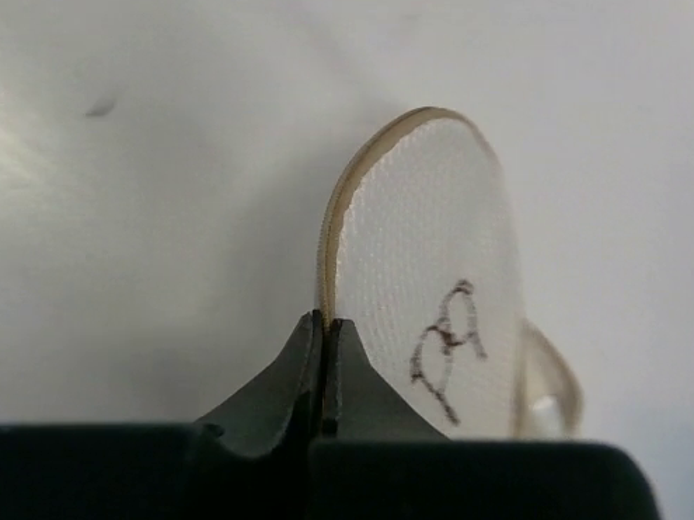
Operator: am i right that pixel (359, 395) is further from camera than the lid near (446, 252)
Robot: no
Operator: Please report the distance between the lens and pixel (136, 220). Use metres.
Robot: about 0.184 metres
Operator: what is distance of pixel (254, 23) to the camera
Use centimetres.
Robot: about 20.3 centimetres
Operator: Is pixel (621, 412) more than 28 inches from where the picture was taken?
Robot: no
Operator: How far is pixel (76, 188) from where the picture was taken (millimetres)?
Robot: about 172 millimetres
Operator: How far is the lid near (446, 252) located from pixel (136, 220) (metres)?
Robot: about 0.110 metres
